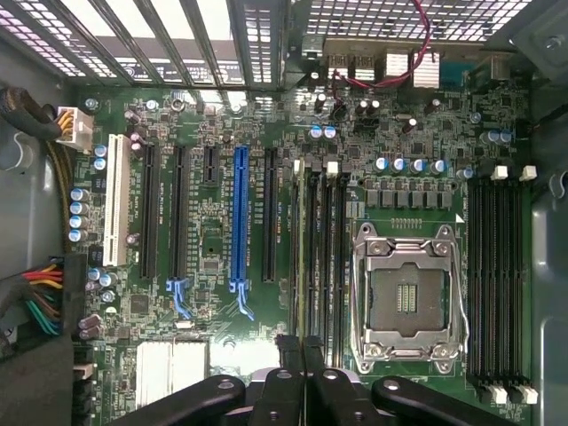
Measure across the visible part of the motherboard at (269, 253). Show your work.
Physical span ≈ 30.6 cm
Edges: (88, 255), (529, 252)
Span in pixels = √((529 − 88)² + (255 − 252)²) = 441 px
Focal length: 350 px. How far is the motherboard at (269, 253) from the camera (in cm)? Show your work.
Depth = focal length × physical span ÷ span in pixels = 350 × 30.6 ÷ 441 = 24.3 cm
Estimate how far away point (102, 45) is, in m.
0.19
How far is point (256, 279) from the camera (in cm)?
24.0
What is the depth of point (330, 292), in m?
0.24
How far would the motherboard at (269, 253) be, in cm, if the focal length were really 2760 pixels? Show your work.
Depth = focal length × physical span ÷ span in pixels = 2760 × 30.6 ÷ 441 = 191.5 cm
